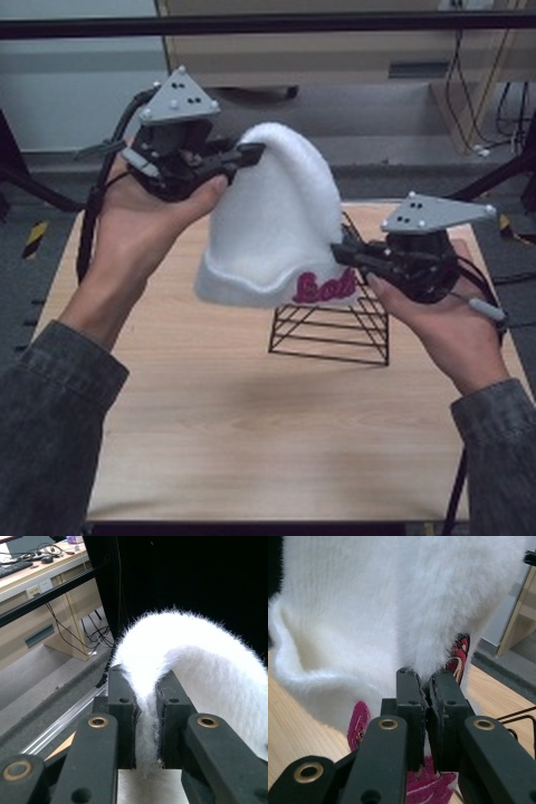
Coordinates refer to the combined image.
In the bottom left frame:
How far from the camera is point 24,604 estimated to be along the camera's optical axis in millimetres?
1017

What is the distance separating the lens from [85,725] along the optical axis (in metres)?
0.07

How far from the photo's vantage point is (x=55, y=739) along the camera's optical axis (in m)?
1.33

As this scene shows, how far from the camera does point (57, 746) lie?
1.29 m

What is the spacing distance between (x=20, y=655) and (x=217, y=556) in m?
1.23

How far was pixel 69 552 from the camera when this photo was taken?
5.235 ft

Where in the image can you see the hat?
(205, 664)

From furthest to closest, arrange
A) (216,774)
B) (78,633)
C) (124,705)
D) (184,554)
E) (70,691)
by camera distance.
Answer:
(78,633) → (70,691) → (184,554) → (124,705) → (216,774)

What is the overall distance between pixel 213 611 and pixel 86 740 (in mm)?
1520

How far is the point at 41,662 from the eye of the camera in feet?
6.32

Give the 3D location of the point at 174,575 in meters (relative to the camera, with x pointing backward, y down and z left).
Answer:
(-1.448, -0.556, -0.236)

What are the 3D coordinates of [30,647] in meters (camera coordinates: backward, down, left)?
(-1.474, -0.144, 0.650)

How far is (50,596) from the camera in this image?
111.0cm

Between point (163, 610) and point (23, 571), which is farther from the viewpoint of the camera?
point (163, 610)

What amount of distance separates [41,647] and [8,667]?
340 mm

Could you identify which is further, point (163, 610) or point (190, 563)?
point (163, 610)

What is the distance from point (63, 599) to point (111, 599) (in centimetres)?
32.5

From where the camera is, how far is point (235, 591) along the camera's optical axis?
1308 mm
